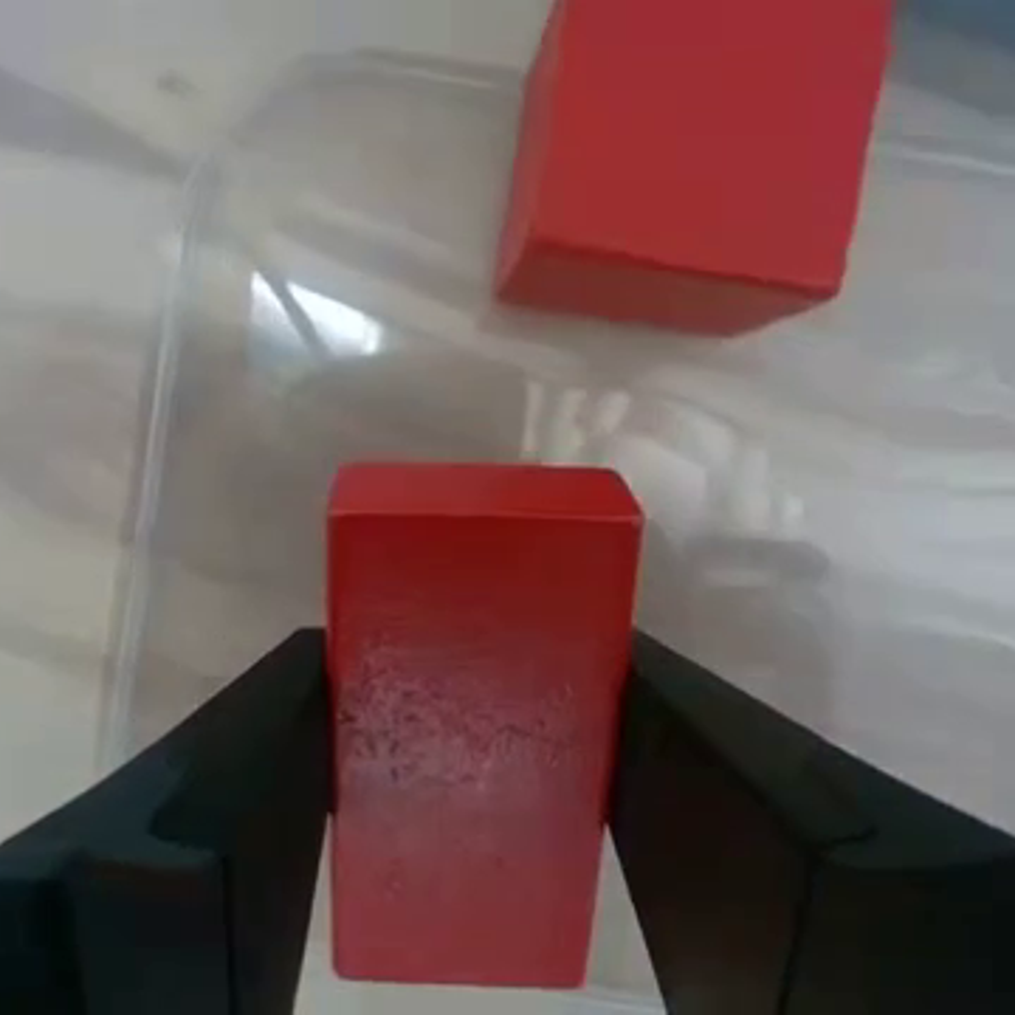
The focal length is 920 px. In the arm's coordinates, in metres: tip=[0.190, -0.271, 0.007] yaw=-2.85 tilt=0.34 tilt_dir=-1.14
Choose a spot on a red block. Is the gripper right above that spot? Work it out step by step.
Red block: at (480, 709)
Where the gripper would land: (462, 668)
Gap right in the image ≈ 0.001 m
Gap up in the image ≈ -0.001 m
Image right, in the arm's axes = (cos(yaw), sin(yaw)) = (cos(-2.85), sin(-2.85)) = (-0.958, -0.287)
Image up, in the arm's axes = (-sin(yaw), cos(yaw)) = (0.287, -0.958)
Move = gap right × image right + gap up × image up = 0.001 × (-0.958, -0.287) + (-0.001) × (0.287, -0.958) = (-0.001, 0.001) m
New position = tip + move = (0.190, -0.271) + (-0.001, 0.001) = (0.189, -0.270) m
Distance to move = √((-0.001)² + 0.001²) = 0.001 m
Lined up (within 0.02 m)? 0.001 < 0.02, so yes
